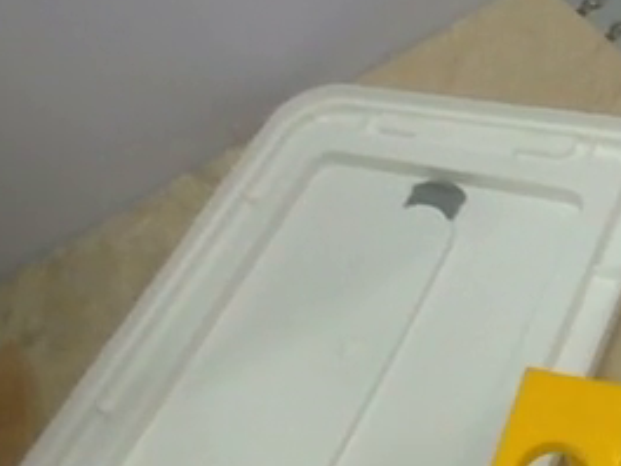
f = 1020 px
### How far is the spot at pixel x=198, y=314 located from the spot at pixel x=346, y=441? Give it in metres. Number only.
0.109

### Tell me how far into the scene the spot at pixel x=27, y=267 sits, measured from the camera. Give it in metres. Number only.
0.584

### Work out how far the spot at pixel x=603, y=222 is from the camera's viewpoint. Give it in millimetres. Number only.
453

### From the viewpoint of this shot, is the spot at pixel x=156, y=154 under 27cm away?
No.

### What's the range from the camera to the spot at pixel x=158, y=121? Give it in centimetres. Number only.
55.8

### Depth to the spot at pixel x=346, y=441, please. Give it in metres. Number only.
0.428

